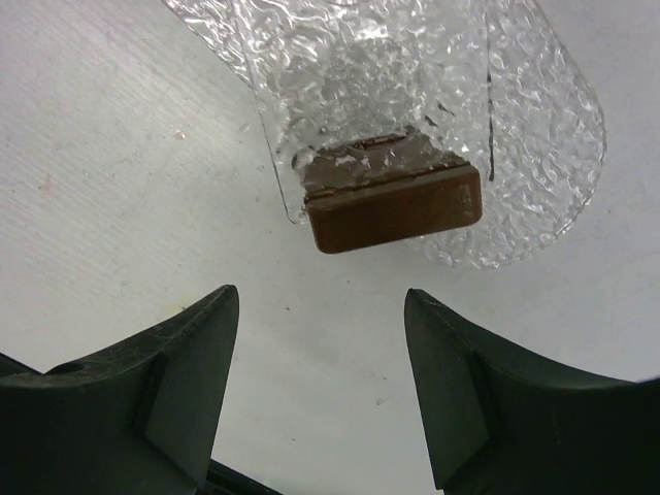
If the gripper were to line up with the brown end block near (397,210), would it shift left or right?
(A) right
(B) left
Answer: (A) right
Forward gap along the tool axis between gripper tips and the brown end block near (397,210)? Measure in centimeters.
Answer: 1.3 centimetres
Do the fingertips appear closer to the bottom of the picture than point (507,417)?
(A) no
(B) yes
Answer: (A) no
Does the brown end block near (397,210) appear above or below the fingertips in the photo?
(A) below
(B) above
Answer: (B) above
